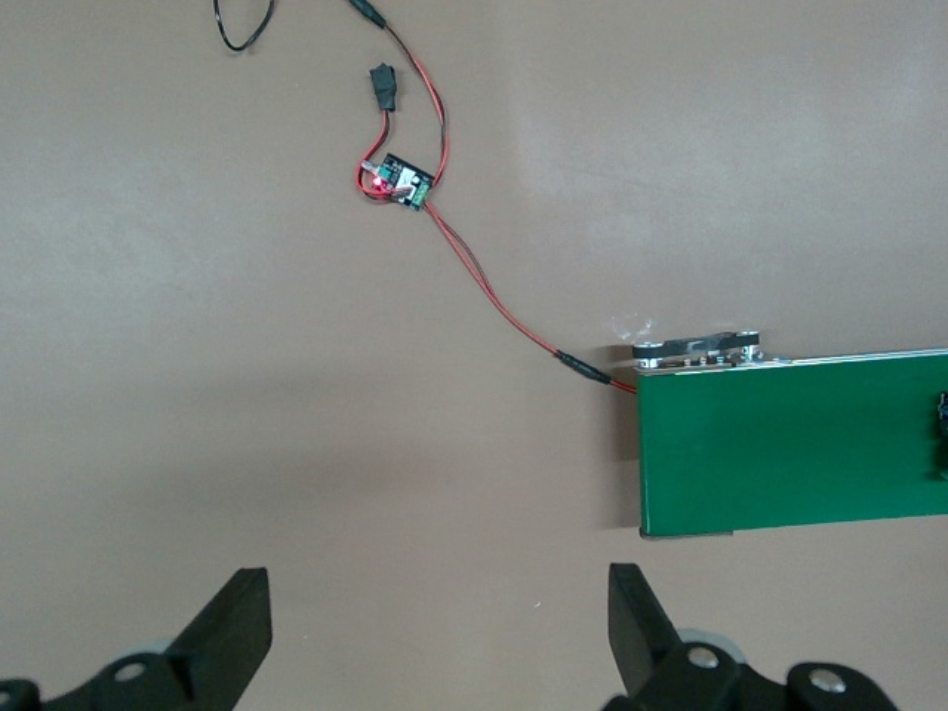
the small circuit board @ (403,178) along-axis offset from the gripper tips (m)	0.38
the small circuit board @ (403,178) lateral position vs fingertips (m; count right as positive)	-0.06
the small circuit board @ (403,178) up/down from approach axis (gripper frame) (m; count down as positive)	-0.20
